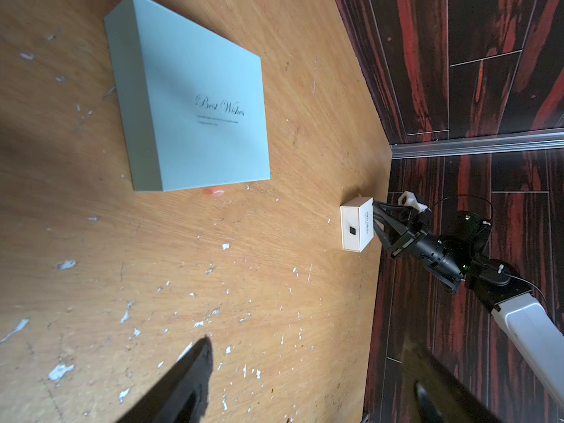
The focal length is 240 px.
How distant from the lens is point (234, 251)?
232 millimetres

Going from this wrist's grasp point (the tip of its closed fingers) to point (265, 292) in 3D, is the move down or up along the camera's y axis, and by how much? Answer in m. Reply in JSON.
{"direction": "down", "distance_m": 0.035}

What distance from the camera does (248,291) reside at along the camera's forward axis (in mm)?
250

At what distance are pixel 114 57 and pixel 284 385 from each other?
13.96 inches

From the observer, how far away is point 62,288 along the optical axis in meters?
0.135

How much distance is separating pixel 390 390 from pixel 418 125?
692 millimetres

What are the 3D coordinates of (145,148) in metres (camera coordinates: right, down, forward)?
(-0.078, -0.034, 0.143)

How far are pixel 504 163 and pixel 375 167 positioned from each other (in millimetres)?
377

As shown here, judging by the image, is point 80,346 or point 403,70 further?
point 403,70

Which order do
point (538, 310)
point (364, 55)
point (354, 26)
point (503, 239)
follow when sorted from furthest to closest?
point (503, 239)
point (364, 55)
point (354, 26)
point (538, 310)

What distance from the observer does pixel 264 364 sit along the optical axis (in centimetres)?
27.5

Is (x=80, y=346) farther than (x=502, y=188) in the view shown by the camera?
No

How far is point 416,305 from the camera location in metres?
0.640

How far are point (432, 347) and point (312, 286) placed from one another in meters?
0.483

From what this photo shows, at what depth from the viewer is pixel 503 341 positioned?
53.3 cm

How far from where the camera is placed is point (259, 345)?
0.873 ft

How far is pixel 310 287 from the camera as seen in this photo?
1.168 feet

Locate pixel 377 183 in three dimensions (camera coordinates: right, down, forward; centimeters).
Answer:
(27.3, -7.4, 65.4)

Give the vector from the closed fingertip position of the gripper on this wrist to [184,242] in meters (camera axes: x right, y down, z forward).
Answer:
(-0.082, -0.028, 0.095)

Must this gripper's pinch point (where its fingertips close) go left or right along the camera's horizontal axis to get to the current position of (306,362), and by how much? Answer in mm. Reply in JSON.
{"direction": "right", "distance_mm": 31}

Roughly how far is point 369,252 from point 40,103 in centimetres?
62.2

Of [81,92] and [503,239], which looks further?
[503,239]

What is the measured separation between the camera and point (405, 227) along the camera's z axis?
1.328ft

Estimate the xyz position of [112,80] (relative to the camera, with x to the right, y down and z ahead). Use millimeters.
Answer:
(-101, -73, 150)

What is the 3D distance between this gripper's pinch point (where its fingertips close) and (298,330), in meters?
0.261

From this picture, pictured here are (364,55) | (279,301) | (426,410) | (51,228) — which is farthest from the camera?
(364,55)

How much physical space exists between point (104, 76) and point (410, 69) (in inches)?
21.64
